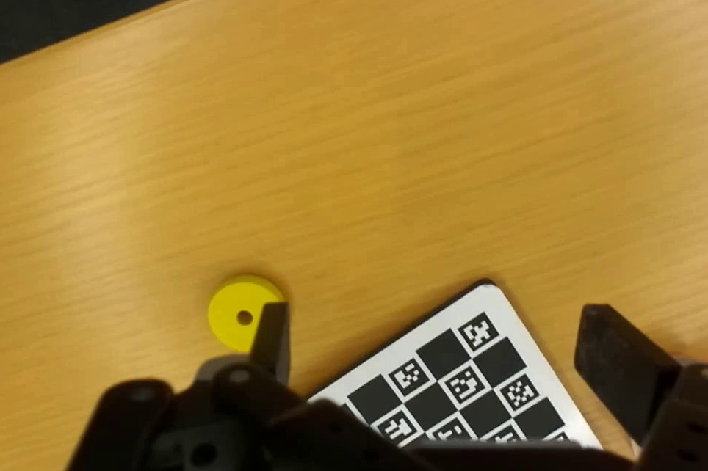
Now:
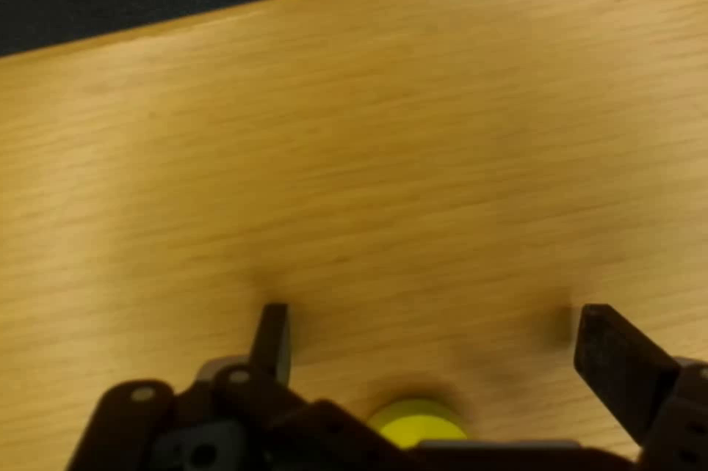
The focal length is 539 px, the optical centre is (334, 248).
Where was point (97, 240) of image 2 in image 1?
[24, 191]
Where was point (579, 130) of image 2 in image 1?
[316, 86]
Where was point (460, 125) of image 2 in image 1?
[237, 92]
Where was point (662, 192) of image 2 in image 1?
[381, 120]
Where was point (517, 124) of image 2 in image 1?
[275, 86]
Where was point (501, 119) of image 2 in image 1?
[263, 84]
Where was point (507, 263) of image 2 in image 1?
[287, 179]
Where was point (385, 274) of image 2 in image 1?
[209, 194]
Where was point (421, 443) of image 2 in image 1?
on the gripper
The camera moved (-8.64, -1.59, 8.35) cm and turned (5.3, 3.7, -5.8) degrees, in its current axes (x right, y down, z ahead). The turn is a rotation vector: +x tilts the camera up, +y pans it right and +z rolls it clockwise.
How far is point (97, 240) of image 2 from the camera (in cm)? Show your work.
Same point in image 1: (24, 191)
Lens distortion: small
With the camera's turn undone = (24, 191) rotated by (-5.3, -3.7, 5.8) degrees = (-16, 206)
Shift in x = -16 − 97 = -113 px
Pixels from centre = -16 − 334 = -350 px
Depth = (focal length × move right − pixels from centre × move ahead) / shift = (539 × (-8.64) − (-350) × 8.35) / (-113) = (-4656.96 − (-2922.5)) / (-113) = -1734.46 / (-113) = 15.3 cm
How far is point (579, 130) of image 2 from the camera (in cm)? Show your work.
Same point in image 1: (316, 86)
Lens distortion: small
With the camera's turn undone = (316, 86) rotated by (-5.3, -3.7, 5.8) degrees = (296, 136)
Shift in x = 296 − 579 = -283 px
Pixels from centre = 296 − 334 = -38 px
Depth = (focal length × move right − pixels from centre × move ahead) / shift = (539 × (-8.64) − (-38) × 8.35) / (-283) = (-4656.96 − (-317.3)) / (-283) = -4339.66 / (-283) = 15.3 cm
